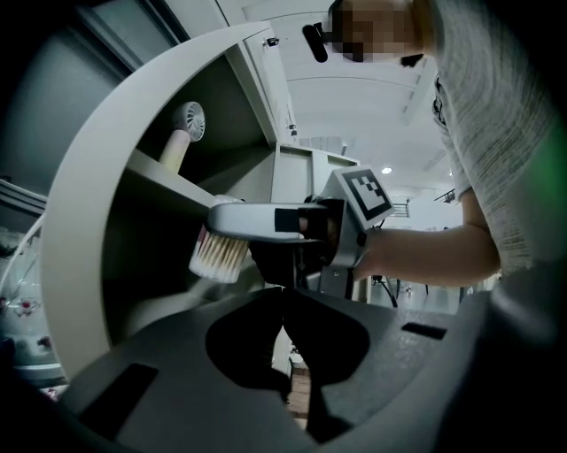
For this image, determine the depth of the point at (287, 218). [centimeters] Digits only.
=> 11
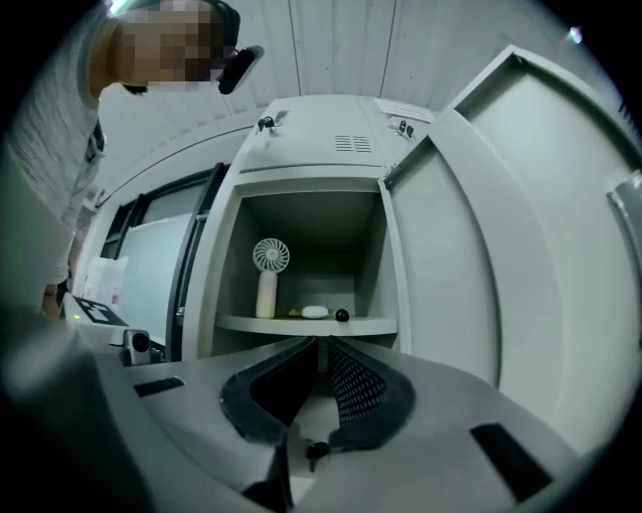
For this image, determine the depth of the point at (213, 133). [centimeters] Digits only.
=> 106
